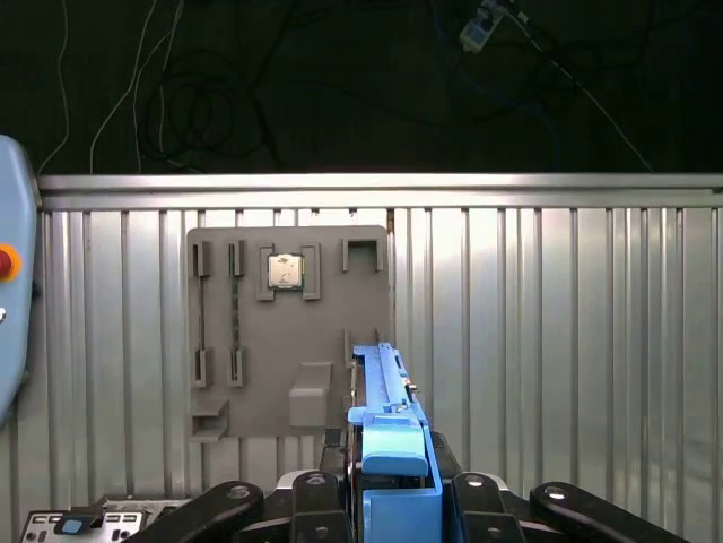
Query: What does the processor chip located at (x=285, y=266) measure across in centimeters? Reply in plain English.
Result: Something like 3.4 cm.
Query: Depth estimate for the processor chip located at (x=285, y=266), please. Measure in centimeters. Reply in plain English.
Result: That's 45.0 cm.
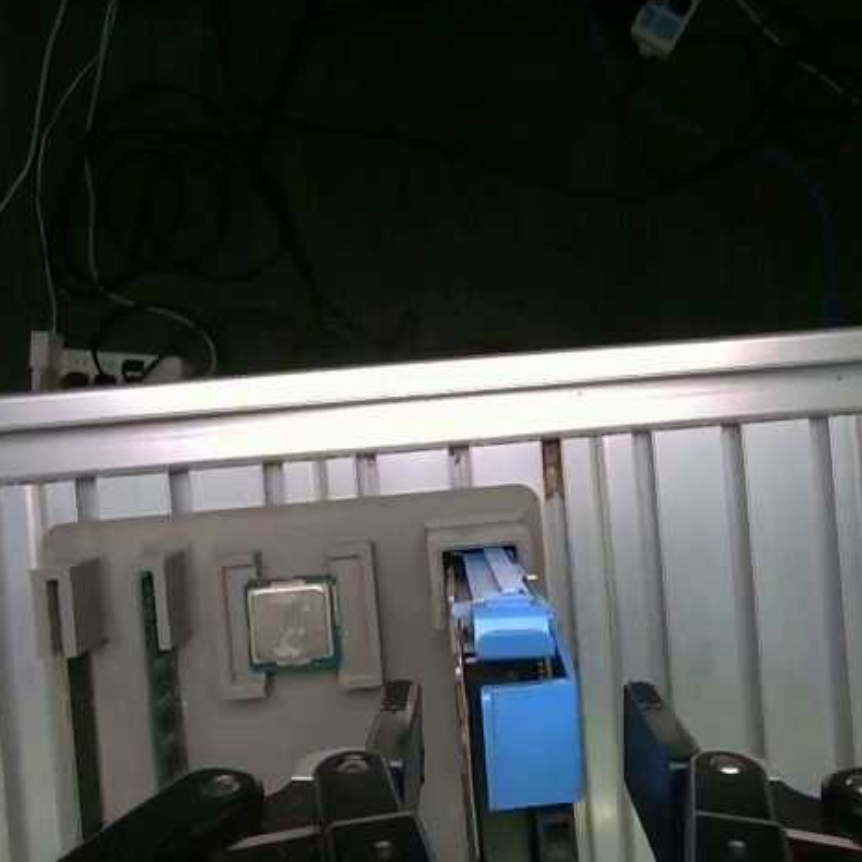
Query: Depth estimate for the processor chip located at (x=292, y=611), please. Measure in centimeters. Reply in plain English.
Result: That's 28.9 cm.
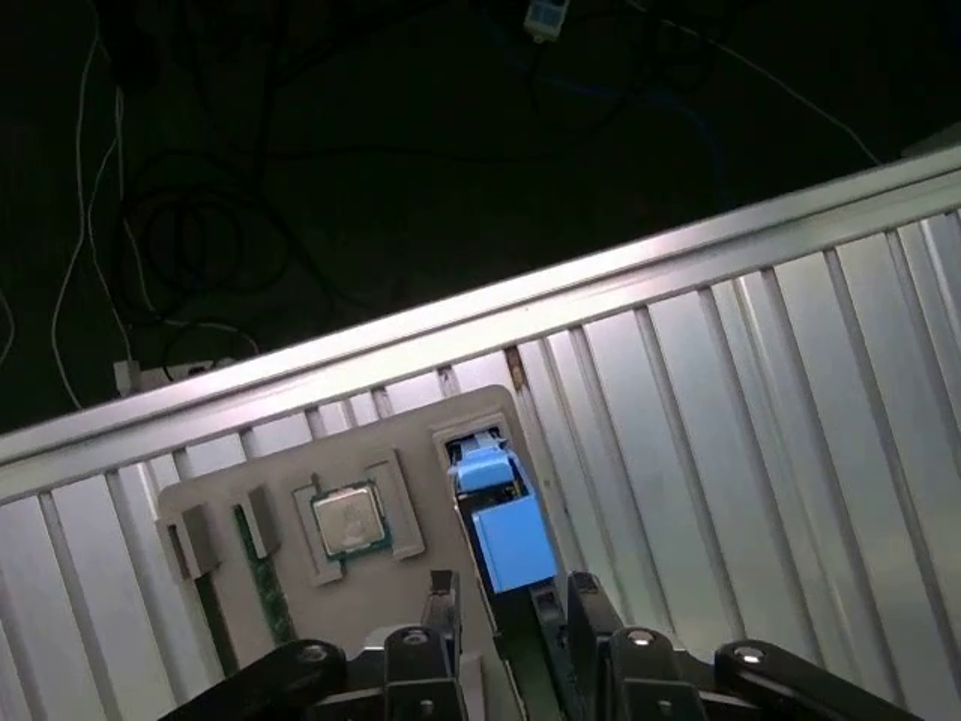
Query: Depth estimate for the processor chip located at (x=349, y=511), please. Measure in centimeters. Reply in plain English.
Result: That's 31.9 cm.
